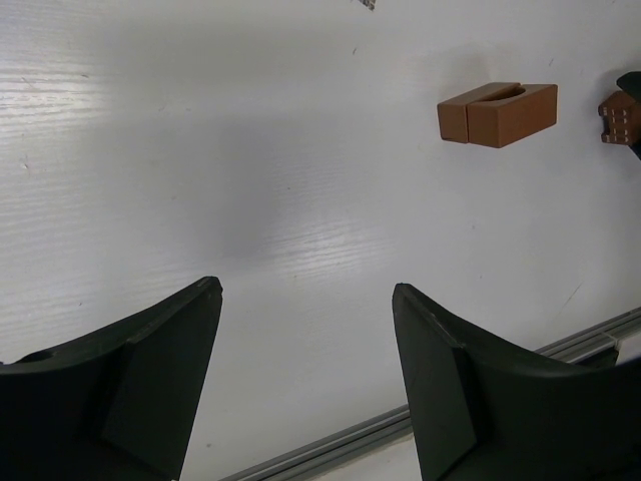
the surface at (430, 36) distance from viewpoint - 29.1 cm
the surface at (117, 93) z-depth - 22.0 cm
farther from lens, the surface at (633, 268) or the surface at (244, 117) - the surface at (633, 268)
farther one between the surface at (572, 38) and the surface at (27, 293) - the surface at (572, 38)
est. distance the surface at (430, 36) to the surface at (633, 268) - 48.1 cm
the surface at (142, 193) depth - 24.3 cm
